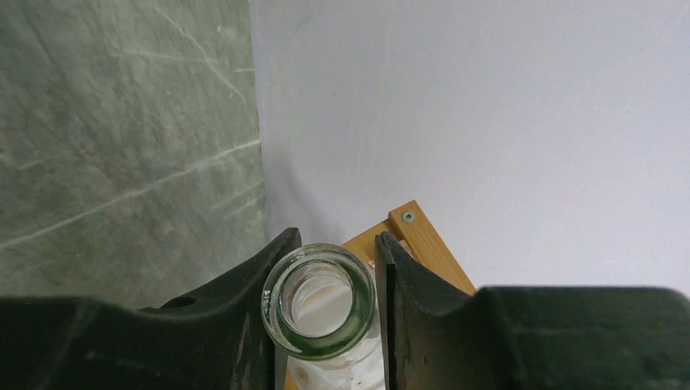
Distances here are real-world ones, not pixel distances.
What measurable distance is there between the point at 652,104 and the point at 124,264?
36.7 cm

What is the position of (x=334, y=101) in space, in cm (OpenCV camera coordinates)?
(-1.5, -8.1, 31.0)

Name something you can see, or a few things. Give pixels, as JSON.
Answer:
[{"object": "clear wine bottle", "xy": [321, 348]}]

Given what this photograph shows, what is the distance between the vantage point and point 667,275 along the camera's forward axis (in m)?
0.323

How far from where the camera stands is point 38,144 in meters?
0.147

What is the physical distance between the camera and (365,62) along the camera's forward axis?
0.930ft

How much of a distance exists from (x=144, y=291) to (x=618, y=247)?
392 mm

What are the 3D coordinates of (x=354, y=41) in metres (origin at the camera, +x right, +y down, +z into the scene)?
(0.002, -0.119, 0.276)

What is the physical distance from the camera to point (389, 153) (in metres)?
0.325

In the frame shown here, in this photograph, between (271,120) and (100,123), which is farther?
(271,120)

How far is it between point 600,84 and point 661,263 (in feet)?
0.620

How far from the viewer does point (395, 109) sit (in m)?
0.300

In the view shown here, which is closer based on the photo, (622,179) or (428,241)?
(428,241)

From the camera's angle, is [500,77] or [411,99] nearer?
[500,77]

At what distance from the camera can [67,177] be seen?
16.2cm

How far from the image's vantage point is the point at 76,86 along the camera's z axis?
0.156 metres

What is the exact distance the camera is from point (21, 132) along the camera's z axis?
139mm

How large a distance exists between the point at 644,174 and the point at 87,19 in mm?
376
